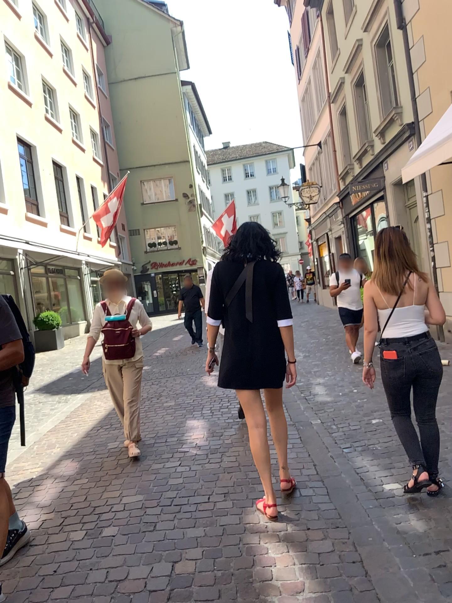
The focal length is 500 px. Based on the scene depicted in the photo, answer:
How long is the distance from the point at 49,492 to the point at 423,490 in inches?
96.3

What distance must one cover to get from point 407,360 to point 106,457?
2.56 meters

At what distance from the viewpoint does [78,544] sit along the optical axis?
271cm

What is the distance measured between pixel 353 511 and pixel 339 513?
83mm

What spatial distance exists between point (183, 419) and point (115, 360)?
114 cm

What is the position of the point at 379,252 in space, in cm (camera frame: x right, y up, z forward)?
(88, 28, 292)

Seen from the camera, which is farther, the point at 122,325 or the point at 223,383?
the point at 122,325

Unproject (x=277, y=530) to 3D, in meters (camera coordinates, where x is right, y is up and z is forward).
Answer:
(0.27, -1.22, 2.68)

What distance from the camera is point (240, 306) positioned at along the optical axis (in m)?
2.88

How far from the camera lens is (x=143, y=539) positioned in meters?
2.69

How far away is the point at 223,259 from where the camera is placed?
2.99 meters

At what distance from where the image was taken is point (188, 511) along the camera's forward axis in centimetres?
298

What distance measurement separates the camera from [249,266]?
286cm

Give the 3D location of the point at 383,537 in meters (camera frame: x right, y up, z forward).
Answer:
(0.79, -1.19, 2.53)

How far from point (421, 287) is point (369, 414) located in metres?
2.13

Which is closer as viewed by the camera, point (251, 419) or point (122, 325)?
point (251, 419)

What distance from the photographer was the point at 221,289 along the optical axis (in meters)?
3.02

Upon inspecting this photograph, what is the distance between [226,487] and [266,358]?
1012 mm

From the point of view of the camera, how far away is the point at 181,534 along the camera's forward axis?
271 cm

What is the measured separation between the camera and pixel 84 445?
4.53 meters
